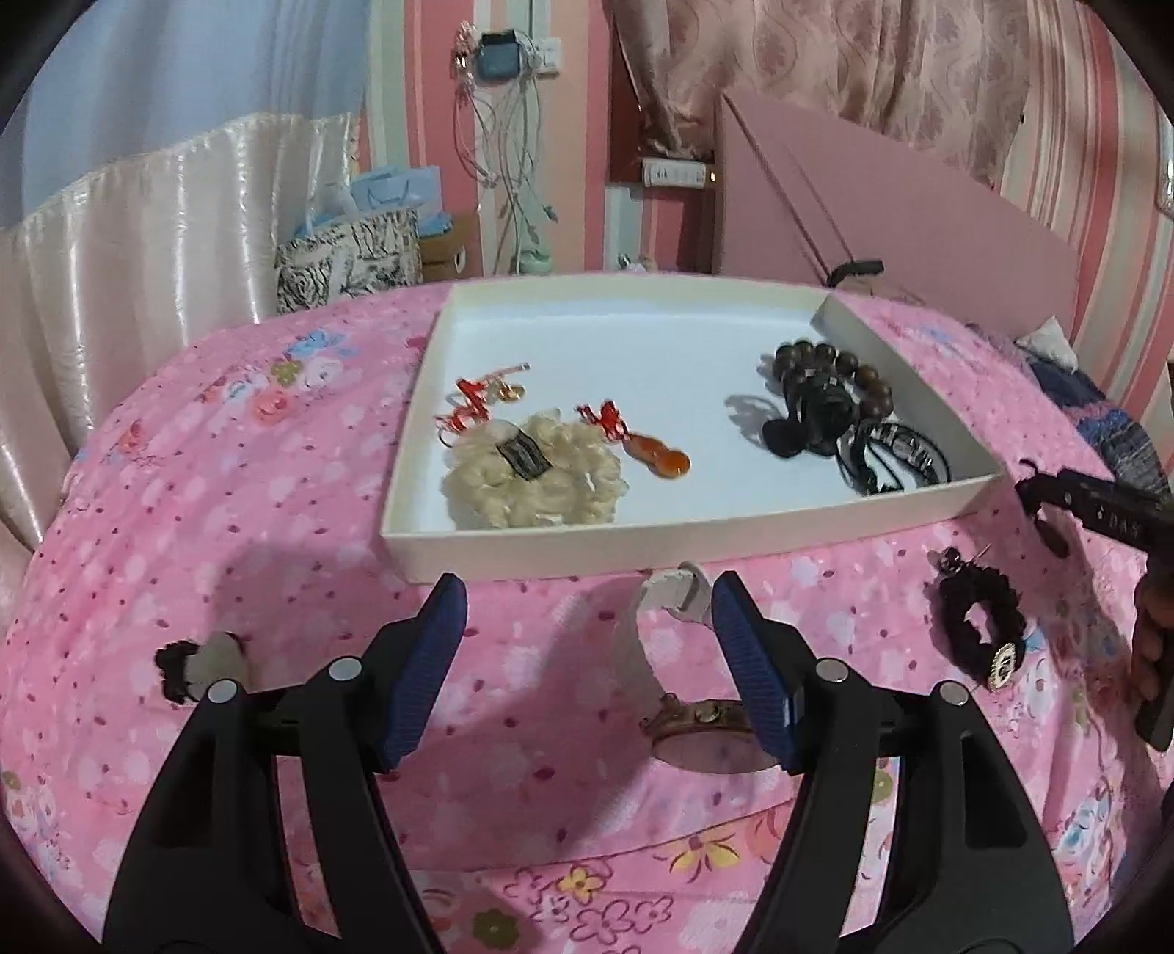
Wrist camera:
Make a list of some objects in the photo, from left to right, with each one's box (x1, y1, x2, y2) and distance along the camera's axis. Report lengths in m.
- patterned tote bag: [276, 192, 423, 314]; 0.543 m
- red string charm: [435, 379, 490, 435]; 0.249 m
- cream scrunchie: [443, 410, 628, 528]; 0.198 m
- red string charm: [576, 400, 629, 443]; 0.238 m
- orange gourd pendant: [577, 401, 691, 479]; 0.224 m
- white wristwatch: [613, 563, 777, 774]; 0.108 m
- white power strip: [642, 158, 707, 189]; 0.851 m
- black hair tie: [762, 367, 856, 458]; 0.216 m
- brown bead bracelet: [772, 339, 894, 420]; 0.256 m

